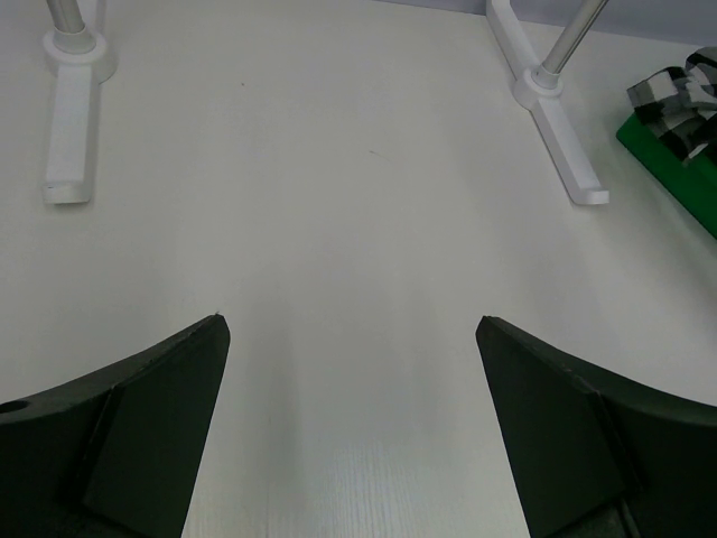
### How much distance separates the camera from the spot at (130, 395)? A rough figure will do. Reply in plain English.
It's about 9 centimetres away.

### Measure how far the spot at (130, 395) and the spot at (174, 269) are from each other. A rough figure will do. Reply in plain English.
The distance is about 30 centimetres.

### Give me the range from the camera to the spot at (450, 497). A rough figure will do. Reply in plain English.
Depth: 33 centimetres.

